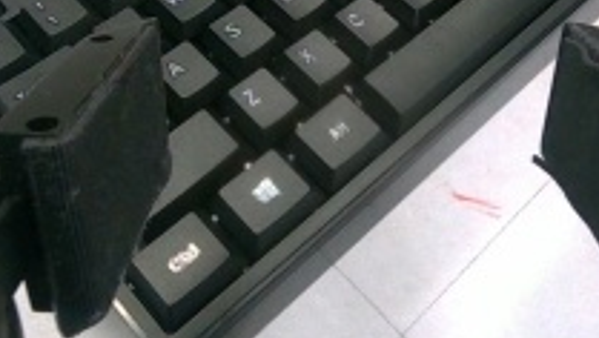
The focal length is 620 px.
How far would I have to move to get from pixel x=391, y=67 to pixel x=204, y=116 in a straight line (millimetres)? Somewhere around 50 mm.
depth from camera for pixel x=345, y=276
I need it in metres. The depth is 0.154 m.
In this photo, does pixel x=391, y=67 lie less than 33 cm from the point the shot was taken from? yes
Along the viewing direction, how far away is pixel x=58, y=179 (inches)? 3.0 in from the camera.
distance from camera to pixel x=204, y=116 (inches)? It's roughly 6.0 in from the lens.
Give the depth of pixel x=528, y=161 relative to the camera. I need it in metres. Its depth is about 0.171 m.
